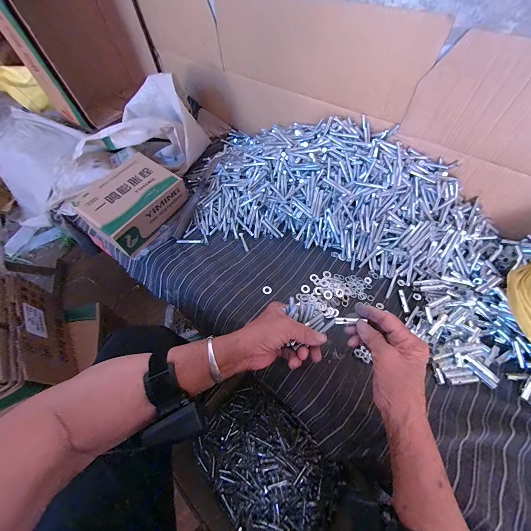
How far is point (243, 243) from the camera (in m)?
0.516
